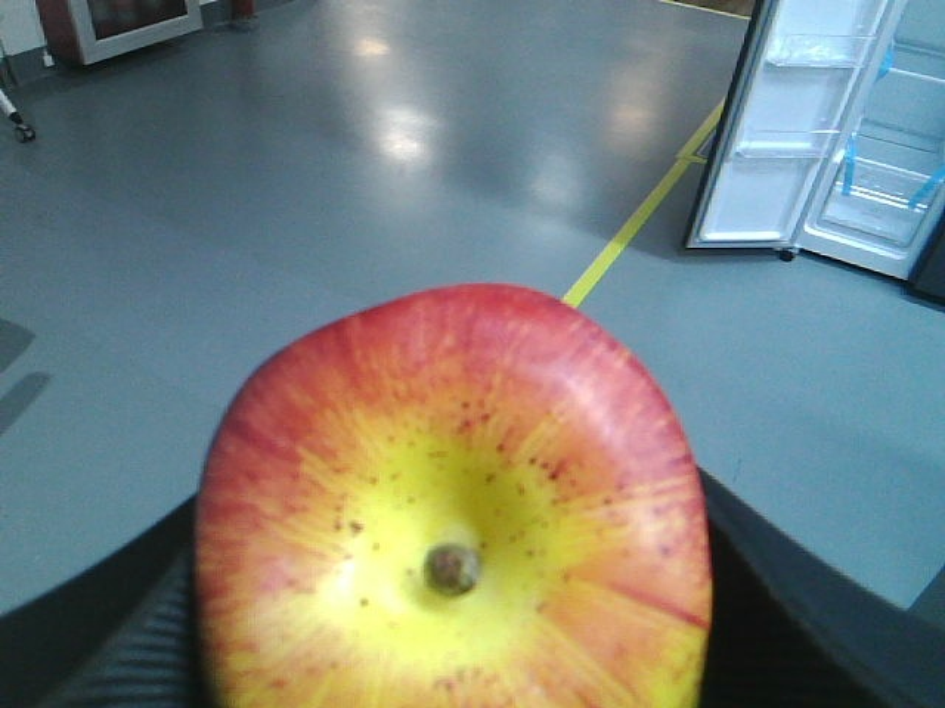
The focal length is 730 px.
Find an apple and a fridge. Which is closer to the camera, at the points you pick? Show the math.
Apple: pixel (451, 502), depth ≈ 8.8 cm
Fridge: pixel (824, 165), depth ≈ 224.1 cm
Comparison: 8.8 < 224.1
Answer: apple
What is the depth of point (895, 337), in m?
2.16
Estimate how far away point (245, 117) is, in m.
3.07
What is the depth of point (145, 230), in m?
2.33
